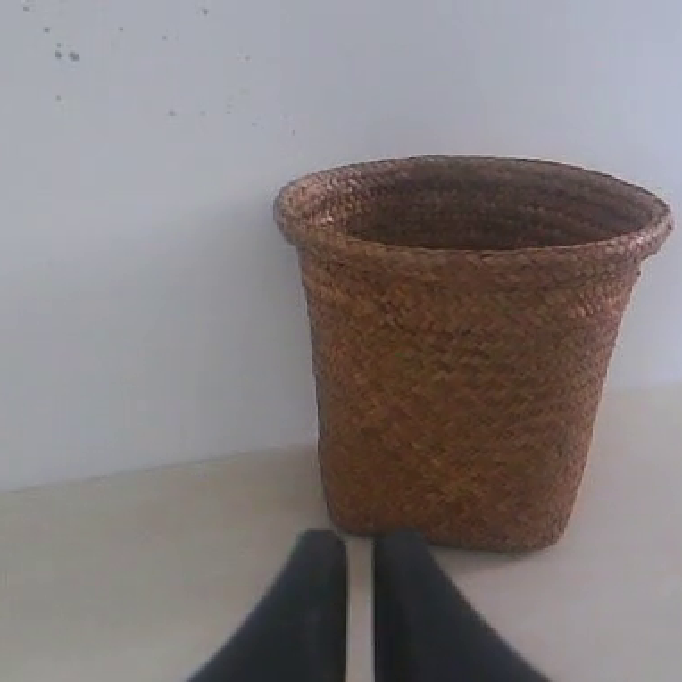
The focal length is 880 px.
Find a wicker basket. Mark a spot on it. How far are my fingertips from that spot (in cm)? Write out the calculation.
Where the fingertips would meet: pixel (374, 623), depth ≈ 12.0 cm
Wicker basket: pixel (470, 281), depth ≈ 46.8 cm
Ahead = object depth − fingertip depth = 46.8 − 12.0 = 34.8 cm
Right of the fingertips ≈ 5.6 cm
Down from the fingertips ≈ -8.9 cm
Total distance = √(ahead² + right² + down²) = √(34.8² + 5.6² + (-8.9)²) = 36.4 cm
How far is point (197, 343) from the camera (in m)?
0.65
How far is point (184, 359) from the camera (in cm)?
65.3
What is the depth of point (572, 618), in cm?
52.6
